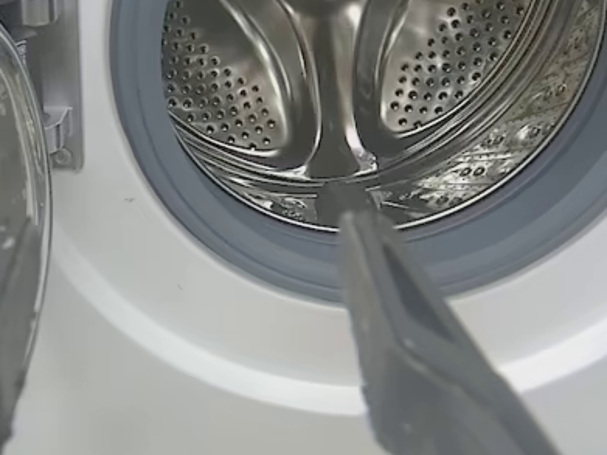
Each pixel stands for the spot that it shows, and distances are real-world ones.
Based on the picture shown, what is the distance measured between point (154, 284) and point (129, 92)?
0.447 feet

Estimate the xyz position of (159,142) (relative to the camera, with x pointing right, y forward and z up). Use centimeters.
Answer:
(-9.0, 46.9, 5.4)

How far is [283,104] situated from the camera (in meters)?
0.858

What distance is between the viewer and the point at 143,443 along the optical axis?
1.835 feet

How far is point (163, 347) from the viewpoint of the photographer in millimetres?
526

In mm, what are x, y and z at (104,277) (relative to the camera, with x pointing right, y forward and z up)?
(-134, 508, -33)

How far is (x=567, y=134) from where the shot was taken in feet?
1.715

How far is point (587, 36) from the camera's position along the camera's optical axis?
0.498 meters

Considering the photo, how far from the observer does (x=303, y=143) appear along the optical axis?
0.886 metres

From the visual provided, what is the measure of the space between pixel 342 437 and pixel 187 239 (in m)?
0.188

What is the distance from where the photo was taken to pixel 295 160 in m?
0.889

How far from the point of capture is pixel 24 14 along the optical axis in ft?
1.252

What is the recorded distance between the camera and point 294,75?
84.5 centimetres

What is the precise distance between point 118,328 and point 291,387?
0.433 ft

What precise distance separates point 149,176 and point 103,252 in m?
0.064

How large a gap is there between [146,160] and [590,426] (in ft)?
1.206

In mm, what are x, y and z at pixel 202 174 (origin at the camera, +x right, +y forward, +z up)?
(-69, 516, 37)
